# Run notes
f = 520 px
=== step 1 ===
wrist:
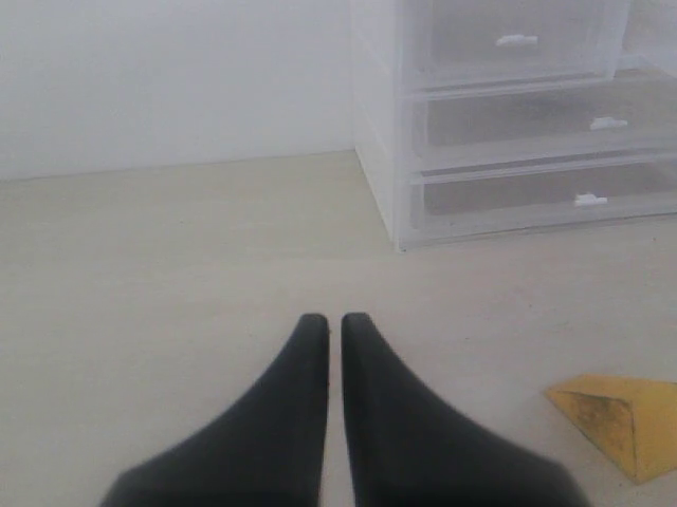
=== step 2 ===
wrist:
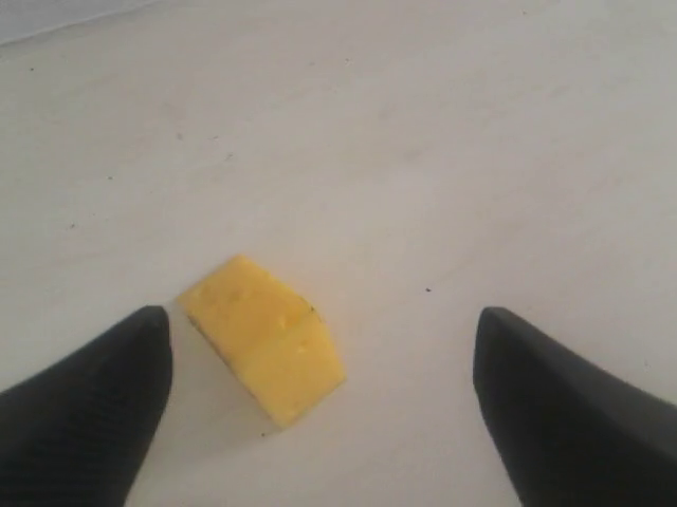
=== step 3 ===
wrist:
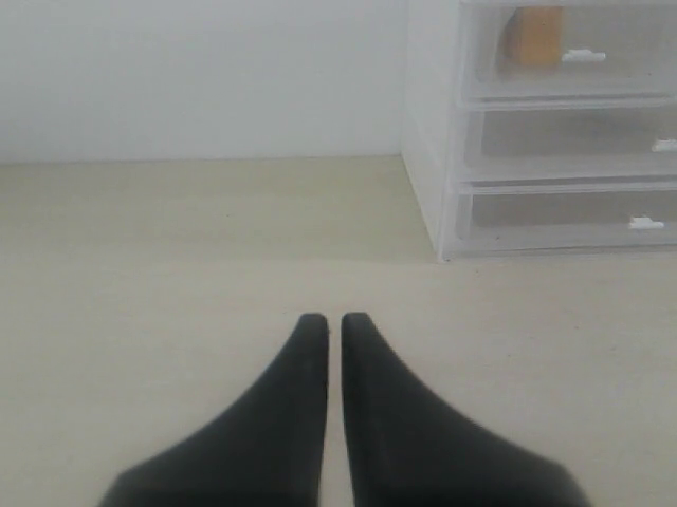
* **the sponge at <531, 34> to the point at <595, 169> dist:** 13.0 centimeters
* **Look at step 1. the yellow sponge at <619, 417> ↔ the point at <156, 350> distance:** 30.9 centimeters
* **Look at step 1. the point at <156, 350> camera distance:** 39.2 centimeters
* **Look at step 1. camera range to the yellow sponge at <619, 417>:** 28.9 centimeters
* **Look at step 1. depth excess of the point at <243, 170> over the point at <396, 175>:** 20.0 centimeters
